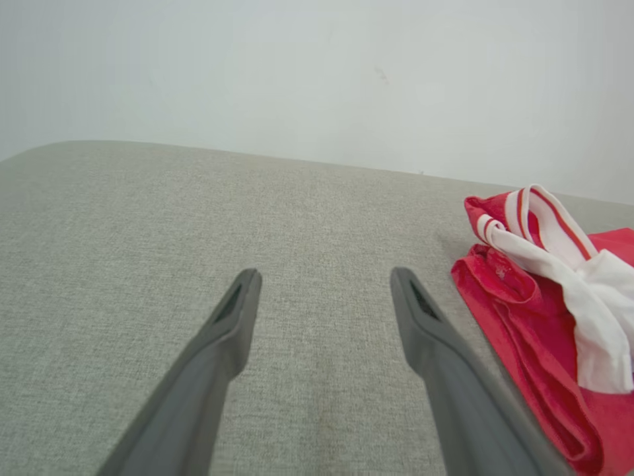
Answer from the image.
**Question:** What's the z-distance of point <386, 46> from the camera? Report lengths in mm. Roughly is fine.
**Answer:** 560 mm.

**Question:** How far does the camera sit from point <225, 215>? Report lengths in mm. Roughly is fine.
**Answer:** 274 mm.

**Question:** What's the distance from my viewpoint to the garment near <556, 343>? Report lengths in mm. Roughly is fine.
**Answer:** 192 mm.

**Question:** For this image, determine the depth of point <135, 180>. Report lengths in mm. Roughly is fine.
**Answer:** 314 mm.

